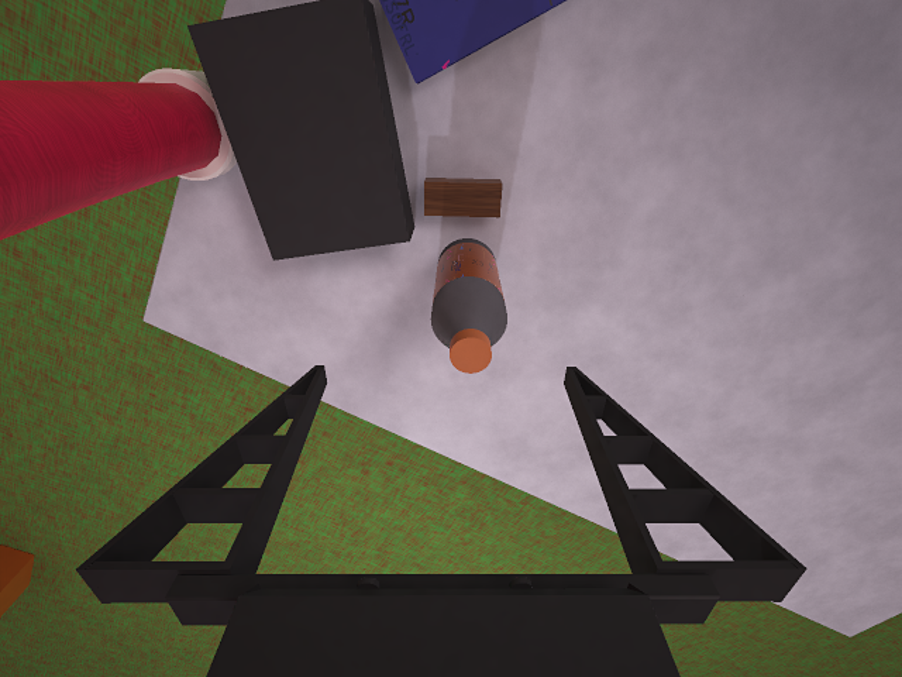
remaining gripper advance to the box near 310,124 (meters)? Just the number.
0.241
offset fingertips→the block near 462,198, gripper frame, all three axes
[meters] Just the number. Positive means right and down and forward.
+0.015, -0.012, +0.265
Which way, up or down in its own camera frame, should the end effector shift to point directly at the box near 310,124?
up
